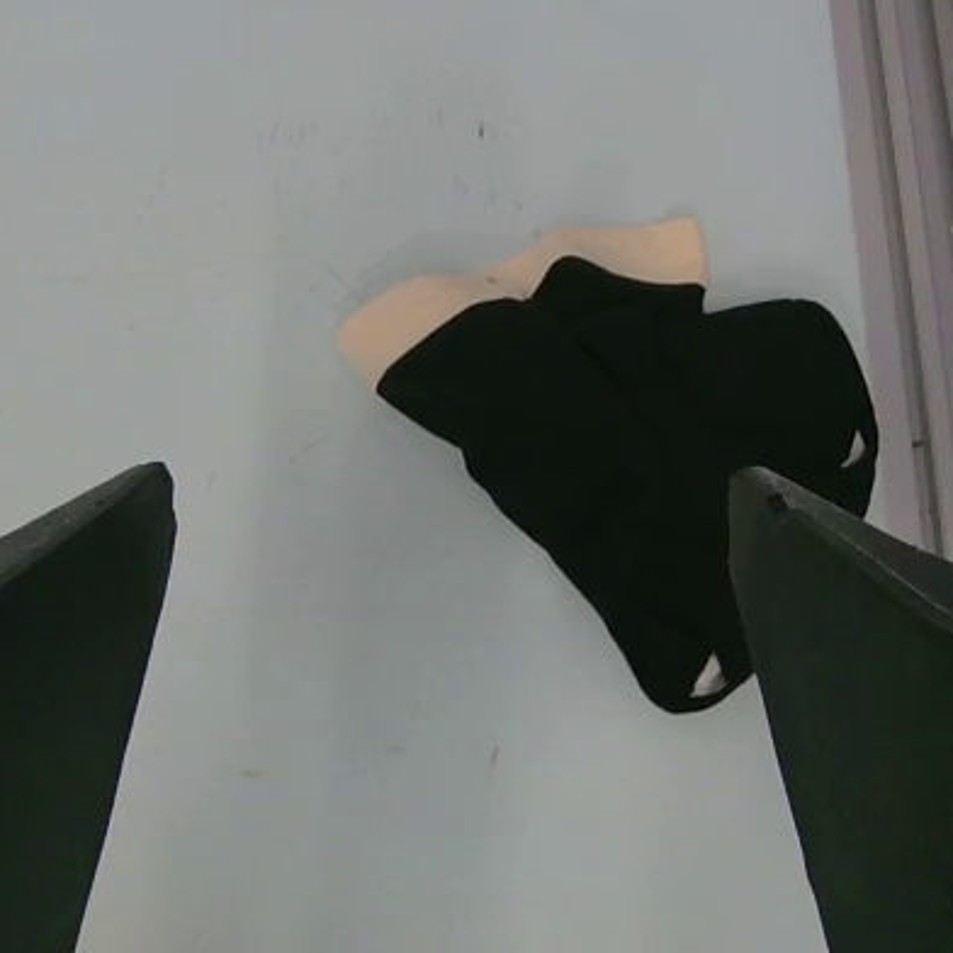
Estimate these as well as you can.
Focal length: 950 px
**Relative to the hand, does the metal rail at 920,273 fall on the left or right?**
I'd say right.

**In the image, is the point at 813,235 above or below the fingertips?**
The point at 813,235 appears above the fingertips in the image.

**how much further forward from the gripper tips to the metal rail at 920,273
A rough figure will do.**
That'd be 221 mm.

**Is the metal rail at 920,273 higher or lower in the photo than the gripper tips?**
The metal rail at 920,273 is higher in the photo.

